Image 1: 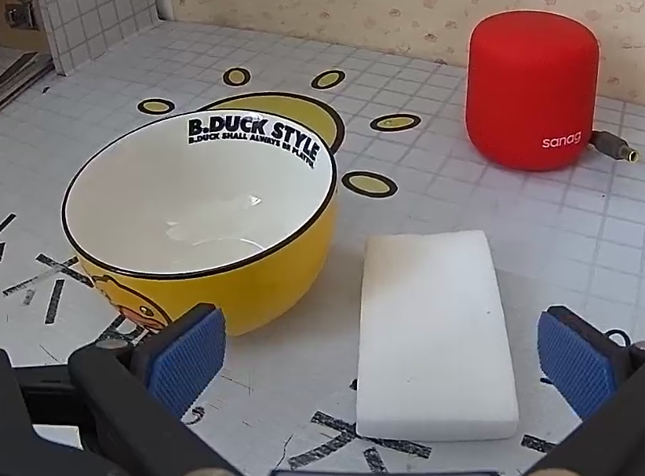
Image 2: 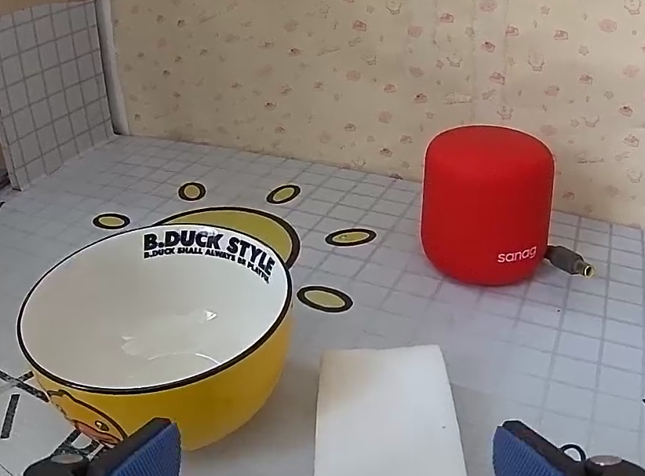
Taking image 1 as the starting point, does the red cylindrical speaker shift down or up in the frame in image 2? down
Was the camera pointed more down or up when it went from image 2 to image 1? down
